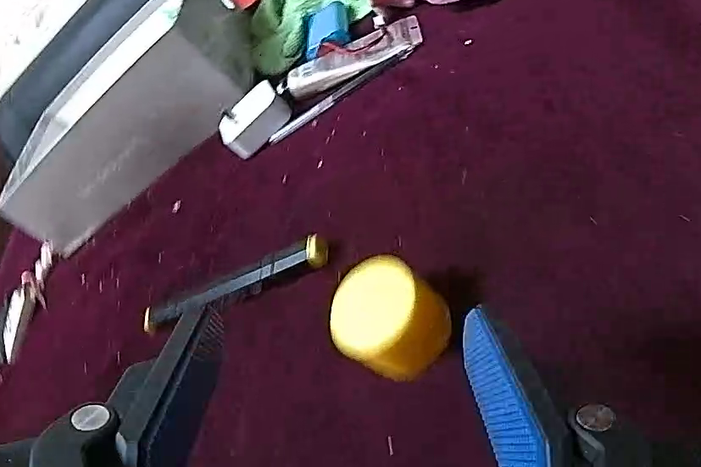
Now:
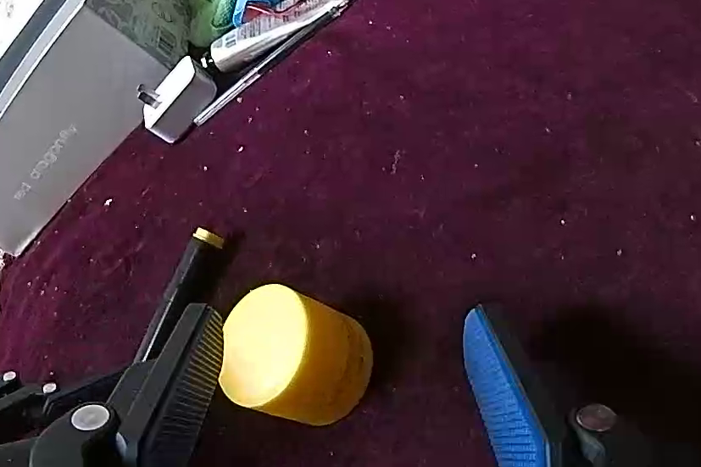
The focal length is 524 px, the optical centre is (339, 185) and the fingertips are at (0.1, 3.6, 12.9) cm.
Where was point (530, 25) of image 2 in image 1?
[568, 77]
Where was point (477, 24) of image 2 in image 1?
[525, 73]
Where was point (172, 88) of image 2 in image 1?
[251, 109]
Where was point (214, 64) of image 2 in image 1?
[288, 91]
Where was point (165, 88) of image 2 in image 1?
[243, 109]
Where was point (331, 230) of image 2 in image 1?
[404, 236]
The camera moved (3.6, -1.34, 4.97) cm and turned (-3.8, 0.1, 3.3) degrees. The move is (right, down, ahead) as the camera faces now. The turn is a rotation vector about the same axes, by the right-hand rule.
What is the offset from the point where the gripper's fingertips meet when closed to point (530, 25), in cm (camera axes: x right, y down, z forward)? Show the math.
Match in image 1: (568, 77)
Lens distortion: too large to triangulate
Depth by eye ≈ 17.9 cm
Right of the camera ≈ 7.1 cm
Down from the camera ≈ -5.9 cm
Offset = (right, down, depth) - fingertips = (7.1, -5.9, 17.9) - (0.1, 3.6, 12.9) = (7.0, -9.5, 5.0) cm
Would closing now pinch that exact spot? no
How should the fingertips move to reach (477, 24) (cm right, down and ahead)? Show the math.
Match in image 1: (525, 73)
Lens distortion: too large to triangulate
Depth by eye ≈ 19.8 cm
Right of the camera ≈ 5.5 cm
Down from the camera ≈ -6.5 cm
Offset = (right, down, depth) - fingertips = (5.5, -6.5, 19.8) - (0.1, 3.6, 12.9) = (5.4, -10.1, 6.9) cm
Would closing now pinch that exact spot? no
